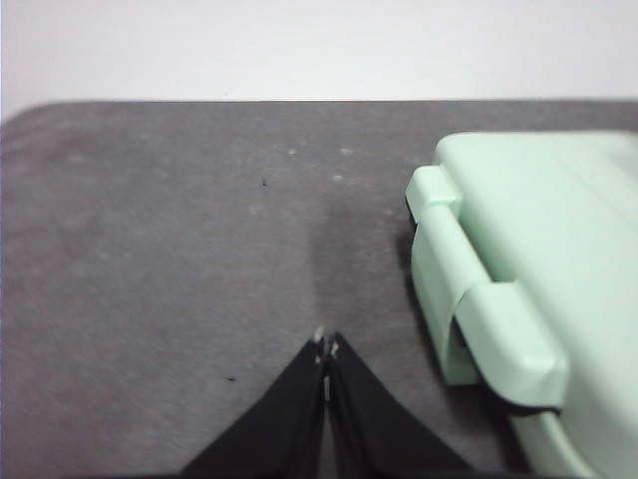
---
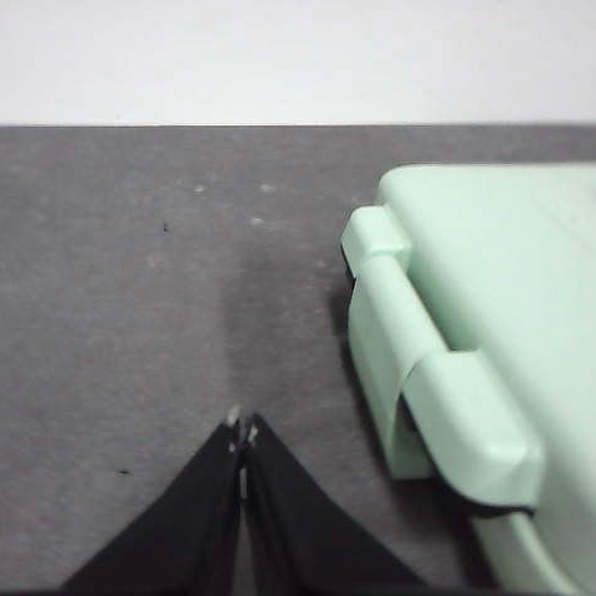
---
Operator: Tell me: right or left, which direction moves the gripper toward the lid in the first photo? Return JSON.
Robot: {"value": "right"}
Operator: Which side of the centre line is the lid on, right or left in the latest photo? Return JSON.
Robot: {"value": "right"}
